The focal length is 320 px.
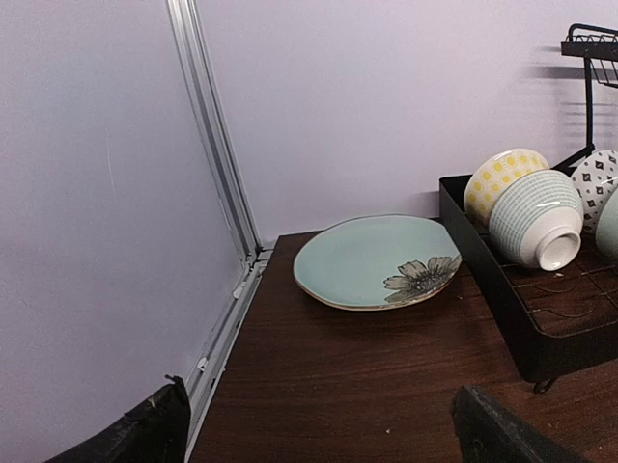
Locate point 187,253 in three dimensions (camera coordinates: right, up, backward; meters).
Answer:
(-0.157, -0.014, -0.369)

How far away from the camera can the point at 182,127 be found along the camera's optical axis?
1.238ft

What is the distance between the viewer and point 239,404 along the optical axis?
0.810ft

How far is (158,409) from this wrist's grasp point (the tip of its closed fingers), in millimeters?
49

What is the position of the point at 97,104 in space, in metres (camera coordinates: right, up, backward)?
(-0.202, 0.125, -0.232)

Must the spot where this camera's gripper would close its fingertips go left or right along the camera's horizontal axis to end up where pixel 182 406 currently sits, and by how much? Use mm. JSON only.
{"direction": "left", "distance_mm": 45}

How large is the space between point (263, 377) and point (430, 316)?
0.167 m

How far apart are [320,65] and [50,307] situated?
0.408 meters

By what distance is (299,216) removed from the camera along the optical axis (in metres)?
0.509

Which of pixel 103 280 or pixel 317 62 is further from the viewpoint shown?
pixel 317 62

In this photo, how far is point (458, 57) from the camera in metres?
0.363

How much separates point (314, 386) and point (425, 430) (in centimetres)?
9.9

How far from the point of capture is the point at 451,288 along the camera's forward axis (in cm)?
32.3

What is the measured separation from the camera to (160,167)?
1.088ft

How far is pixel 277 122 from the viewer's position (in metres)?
0.441

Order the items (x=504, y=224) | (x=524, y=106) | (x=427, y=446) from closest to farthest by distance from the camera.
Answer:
(x=427, y=446) → (x=504, y=224) → (x=524, y=106)

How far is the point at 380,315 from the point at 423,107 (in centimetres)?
28.6

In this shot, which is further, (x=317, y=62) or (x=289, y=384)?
(x=317, y=62)

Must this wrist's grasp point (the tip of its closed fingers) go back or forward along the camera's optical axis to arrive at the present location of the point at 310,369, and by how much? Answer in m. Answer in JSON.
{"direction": "forward", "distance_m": 0.176}

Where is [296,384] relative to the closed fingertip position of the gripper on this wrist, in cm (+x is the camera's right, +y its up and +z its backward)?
(-1.9, -6.9, -16.4)

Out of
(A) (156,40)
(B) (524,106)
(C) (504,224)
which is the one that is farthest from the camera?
(B) (524,106)

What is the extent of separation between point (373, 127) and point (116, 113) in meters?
0.323

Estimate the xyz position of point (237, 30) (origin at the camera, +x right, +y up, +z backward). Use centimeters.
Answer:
(-11.3, 29.4, -37.8)

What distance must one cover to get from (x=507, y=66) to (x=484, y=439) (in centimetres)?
46.6

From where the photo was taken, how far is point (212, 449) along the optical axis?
0.208m

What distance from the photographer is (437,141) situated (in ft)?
1.393

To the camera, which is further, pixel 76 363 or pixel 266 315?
pixel 266 315
